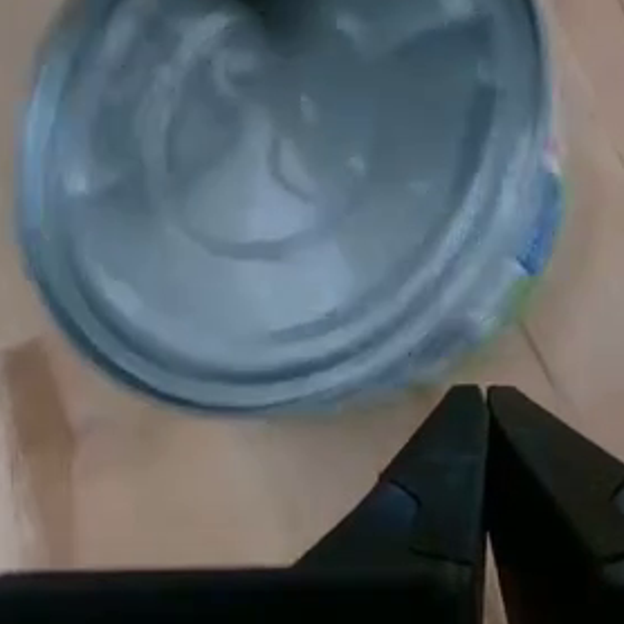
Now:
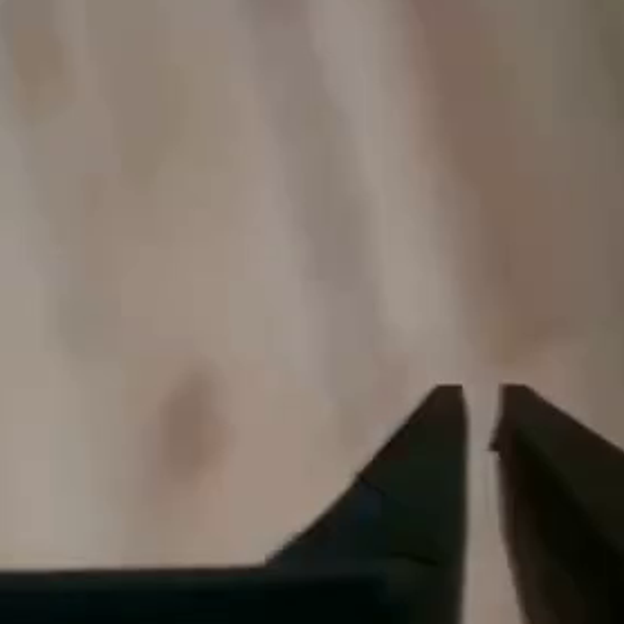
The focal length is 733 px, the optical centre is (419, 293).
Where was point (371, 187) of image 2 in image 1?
out of view
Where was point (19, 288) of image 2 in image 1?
out of view
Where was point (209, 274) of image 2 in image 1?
out of view
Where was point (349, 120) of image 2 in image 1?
out of view
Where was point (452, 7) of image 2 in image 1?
out of view
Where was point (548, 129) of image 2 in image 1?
out of view
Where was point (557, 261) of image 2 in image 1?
out of view
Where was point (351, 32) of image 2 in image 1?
out of view
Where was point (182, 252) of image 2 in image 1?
out of view
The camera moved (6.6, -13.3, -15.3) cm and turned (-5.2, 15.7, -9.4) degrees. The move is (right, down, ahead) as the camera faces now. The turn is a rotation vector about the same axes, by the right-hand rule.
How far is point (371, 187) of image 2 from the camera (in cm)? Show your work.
Match in image 1: out of view, so can't triangulate
Depth by eye ≈ 29.2 cm
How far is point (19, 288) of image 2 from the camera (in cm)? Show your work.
Match in image 1: out of view, so can't triangulate
Depth by eye ≈ 28.9 cm
